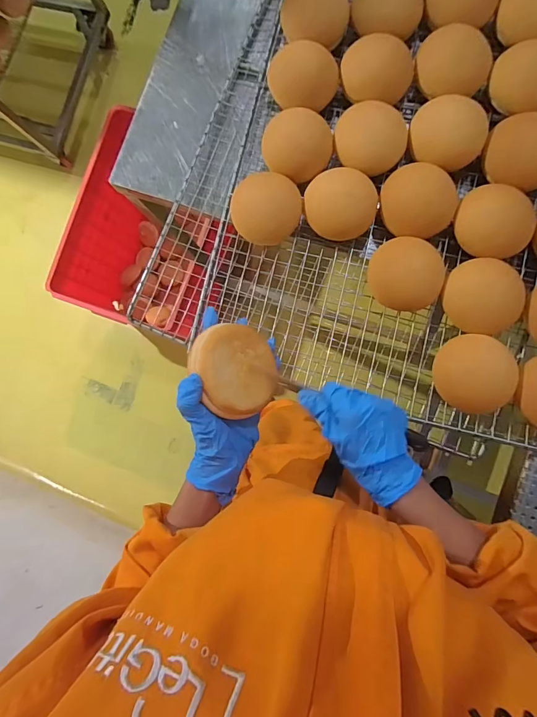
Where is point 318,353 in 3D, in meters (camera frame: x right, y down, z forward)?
(0.071, -0.006, 0.520)

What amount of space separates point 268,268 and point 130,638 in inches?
17.45

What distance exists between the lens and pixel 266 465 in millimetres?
492

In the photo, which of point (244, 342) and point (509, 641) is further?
point (244, 342)

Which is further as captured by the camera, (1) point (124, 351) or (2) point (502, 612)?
(1) point (124, 351)

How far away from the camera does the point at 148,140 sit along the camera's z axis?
0.61 m

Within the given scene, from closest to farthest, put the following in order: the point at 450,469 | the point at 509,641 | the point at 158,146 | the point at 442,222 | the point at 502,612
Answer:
the point at 509,641, the point at 502,612, the point at 442,222, the point at 158,146, the point at 450,469

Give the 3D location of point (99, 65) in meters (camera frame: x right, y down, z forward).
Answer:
(-0.728, -1.261, 1.600)

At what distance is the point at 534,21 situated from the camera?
49.7 centimetres

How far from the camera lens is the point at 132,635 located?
0.714ft

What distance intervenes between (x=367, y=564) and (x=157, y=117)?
2.259ft

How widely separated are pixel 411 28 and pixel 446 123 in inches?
6.96

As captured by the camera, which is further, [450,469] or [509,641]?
[450,469]

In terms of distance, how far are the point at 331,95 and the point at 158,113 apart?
0.934 ft

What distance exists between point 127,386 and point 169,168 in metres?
1.04

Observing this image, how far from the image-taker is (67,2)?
1315 millimetres

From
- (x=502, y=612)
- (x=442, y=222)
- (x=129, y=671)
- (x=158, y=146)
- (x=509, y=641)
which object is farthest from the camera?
(x=158, y=146)

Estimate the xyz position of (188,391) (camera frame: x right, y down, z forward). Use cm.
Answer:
(-7.5, 3.1, 34.9)

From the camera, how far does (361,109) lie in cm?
49.3

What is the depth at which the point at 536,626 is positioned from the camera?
296mm

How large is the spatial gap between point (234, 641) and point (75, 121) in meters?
1.94

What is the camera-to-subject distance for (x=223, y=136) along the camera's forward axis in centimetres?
58.2

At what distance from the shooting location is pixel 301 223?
53.1 centimetres
